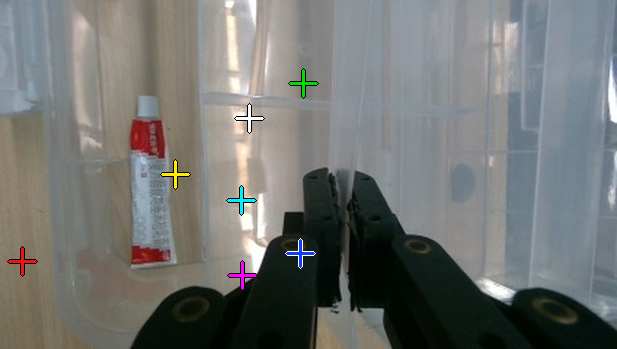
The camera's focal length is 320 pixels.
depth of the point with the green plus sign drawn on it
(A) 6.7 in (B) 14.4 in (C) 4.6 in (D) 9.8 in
D

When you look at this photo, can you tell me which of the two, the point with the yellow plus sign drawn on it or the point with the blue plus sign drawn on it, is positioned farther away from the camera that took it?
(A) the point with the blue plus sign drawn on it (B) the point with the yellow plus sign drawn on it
B

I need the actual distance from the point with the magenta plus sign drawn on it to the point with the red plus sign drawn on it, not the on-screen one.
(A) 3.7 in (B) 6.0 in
B

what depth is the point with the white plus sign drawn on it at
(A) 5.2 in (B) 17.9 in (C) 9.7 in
C

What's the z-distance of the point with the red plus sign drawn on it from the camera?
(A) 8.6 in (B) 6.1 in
A

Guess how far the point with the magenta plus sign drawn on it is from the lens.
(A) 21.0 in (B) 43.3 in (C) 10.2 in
C

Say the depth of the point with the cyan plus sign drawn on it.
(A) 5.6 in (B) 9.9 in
B

